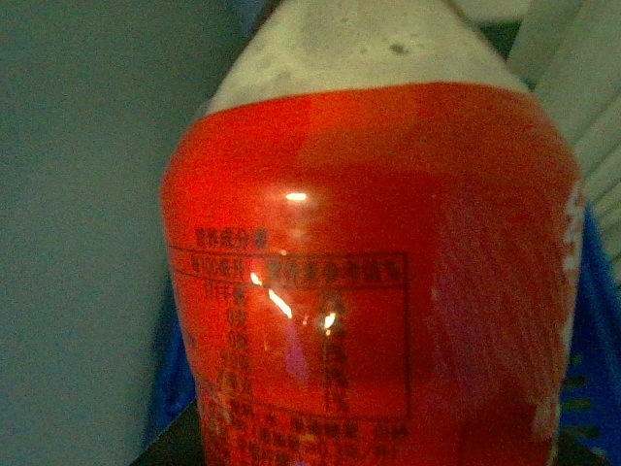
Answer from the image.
For this image, is point (x=583, y=75) less than 50 cm away from the camera? Write 1 for yes and 0 for no. 1
Can you see whether point (x=592, y=116) or point (x=164, y=450) is farther from the camera? point (x=592, y=116)
How far is it from point (x=592, y=116) over to point (x=164, y=450)? 44.3 cm
